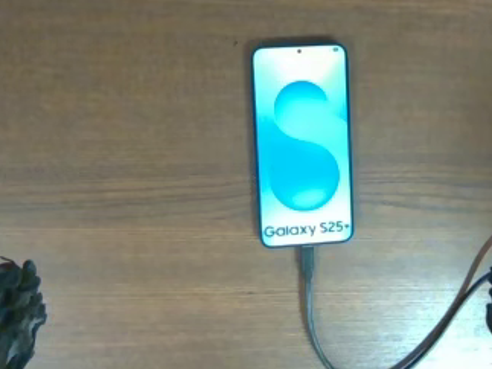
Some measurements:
In the photo, the phone seen at (302, 133) is found to the right of the gripper.
Only counting the approach direction, the phone seen at (302, 133) is forward of the fingertip plane by 0.27 m.
